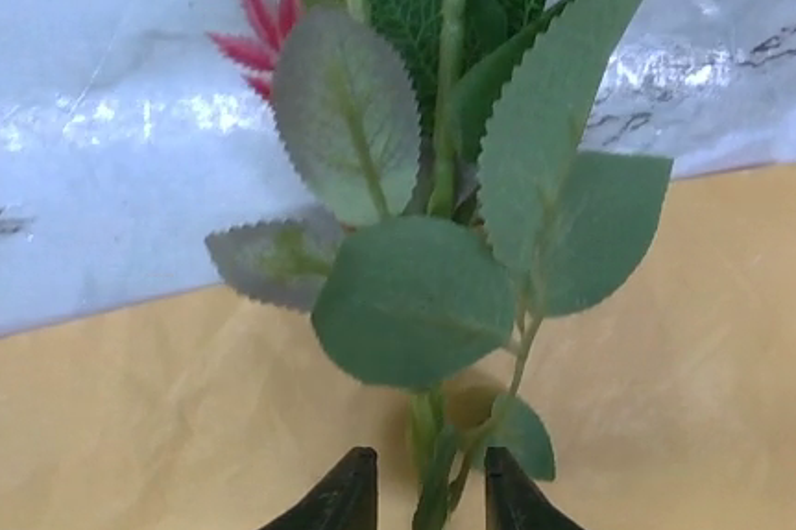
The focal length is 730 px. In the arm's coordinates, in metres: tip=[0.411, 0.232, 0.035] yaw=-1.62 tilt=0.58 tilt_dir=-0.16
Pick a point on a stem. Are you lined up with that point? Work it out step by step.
Stem: at (444, 52)
Spot straight below the gripper: (428, 448)
Offset right in the image ≈ 0.004 m
Offset up in the image ≈ 0.078 m
Image right, in the arm's axes = (cos(yaw), sin(yaw)) = (cos(-1.62), sin(-1.62)) = (-0.049, -0.999)
Image up, in the arm's axes = (-sin(yaw), cos(yaw)) = (0.999, -0.049)
Move = offset right * image right + offset up * image up = 0.004 * (-0.049, -0.999) + 0.078 * (0.999, -0.049) = (0.078, -0.008) m
Goal = tip + move = (0.411, 0.232) + (0.078, -0.008) = (0.489, 0.224) m
Length of the move = sqrt(0.078^2 + (-0.008)^2) = 0.078 m
Lined up (within 0.02 m)? 0.078 >= 0.02, so no
